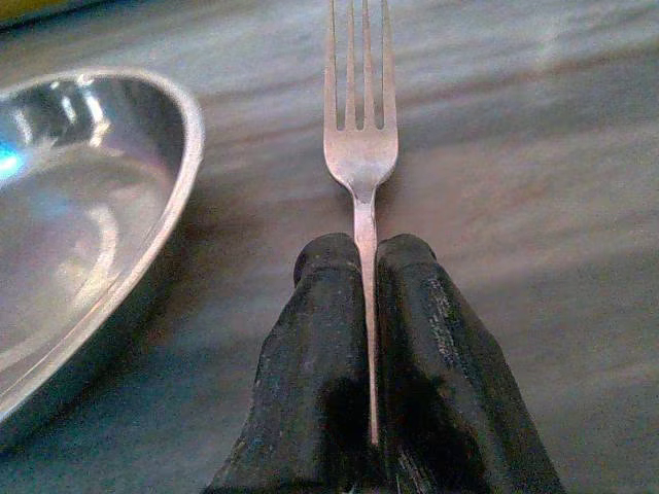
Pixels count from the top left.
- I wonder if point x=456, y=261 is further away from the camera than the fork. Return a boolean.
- false
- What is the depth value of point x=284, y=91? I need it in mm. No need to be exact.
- 170 mm
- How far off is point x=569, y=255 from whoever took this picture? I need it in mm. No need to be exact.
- 97 mm
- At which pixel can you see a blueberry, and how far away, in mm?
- blueberry not found
